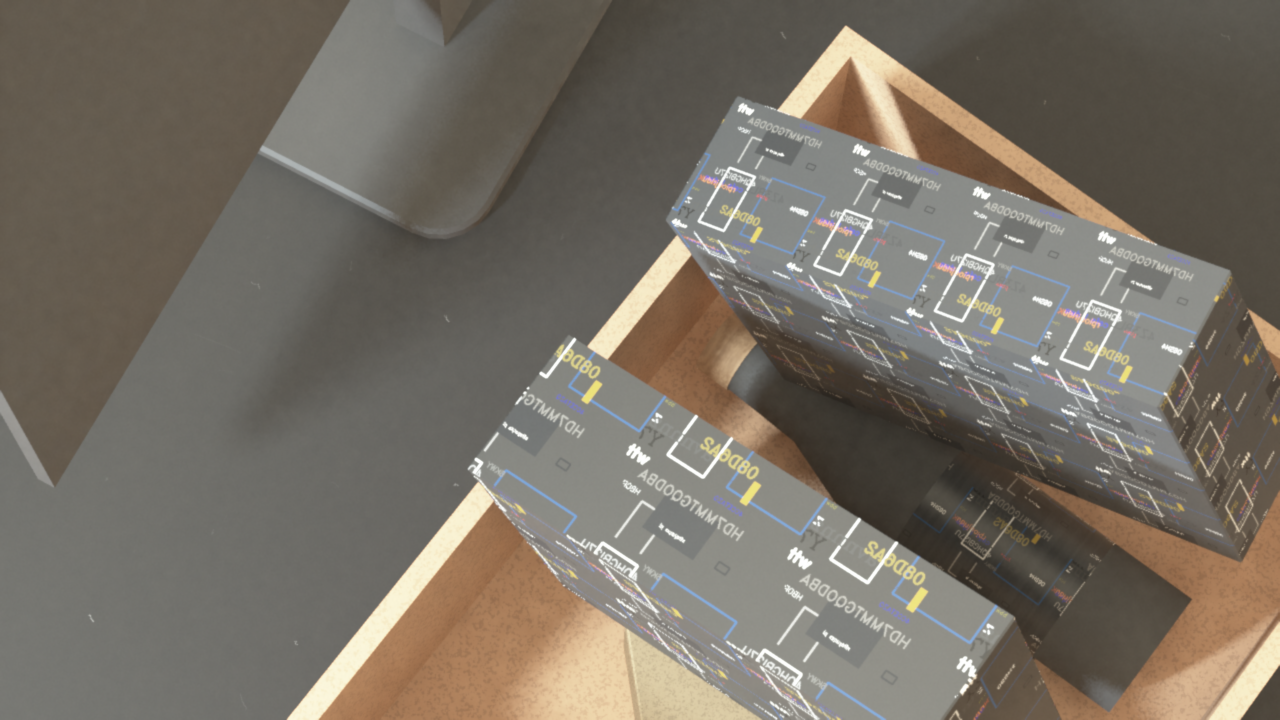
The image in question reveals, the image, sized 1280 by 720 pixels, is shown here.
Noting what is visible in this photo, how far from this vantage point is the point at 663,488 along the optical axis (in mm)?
1311

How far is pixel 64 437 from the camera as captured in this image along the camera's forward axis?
55.21 inches

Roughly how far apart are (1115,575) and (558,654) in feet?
0.794

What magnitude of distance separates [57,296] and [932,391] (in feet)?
1.145

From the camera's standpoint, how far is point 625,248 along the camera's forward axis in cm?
156.0

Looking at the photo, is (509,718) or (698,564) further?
(509,718)

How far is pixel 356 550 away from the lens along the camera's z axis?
1.516m

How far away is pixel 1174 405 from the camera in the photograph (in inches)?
49.93

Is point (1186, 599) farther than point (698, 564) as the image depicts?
Yes

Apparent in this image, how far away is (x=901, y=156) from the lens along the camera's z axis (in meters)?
1.342

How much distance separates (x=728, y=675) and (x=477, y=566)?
5.78 inches

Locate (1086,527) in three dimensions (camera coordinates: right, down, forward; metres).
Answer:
(0.189, 0.071, 1.473)

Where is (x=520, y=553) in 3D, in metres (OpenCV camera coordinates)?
(-0.052, 0.084, 1.514)

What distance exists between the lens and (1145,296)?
127.8 cm

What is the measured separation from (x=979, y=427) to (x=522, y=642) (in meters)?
0.234

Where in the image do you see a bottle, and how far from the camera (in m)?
(970, 525), 1.460 m

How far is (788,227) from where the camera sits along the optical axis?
1.346m
